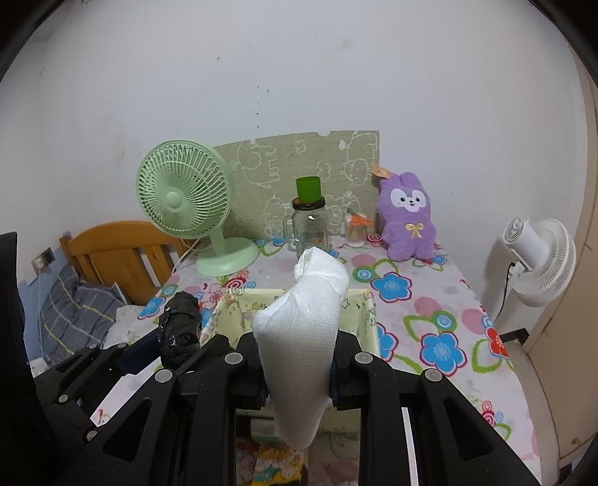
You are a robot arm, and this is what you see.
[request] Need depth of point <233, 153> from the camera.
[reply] 556 millimeters
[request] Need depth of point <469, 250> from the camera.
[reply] 616 millimeters
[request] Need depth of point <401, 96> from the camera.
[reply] 430 millimeters
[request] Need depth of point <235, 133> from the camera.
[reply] 527 millimeters
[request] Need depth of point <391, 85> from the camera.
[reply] 418 millimeters
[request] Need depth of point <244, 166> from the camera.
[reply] 573 millimeters
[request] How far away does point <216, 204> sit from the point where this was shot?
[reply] 418 millimeters
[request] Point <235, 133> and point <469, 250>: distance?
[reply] 803 millimeters
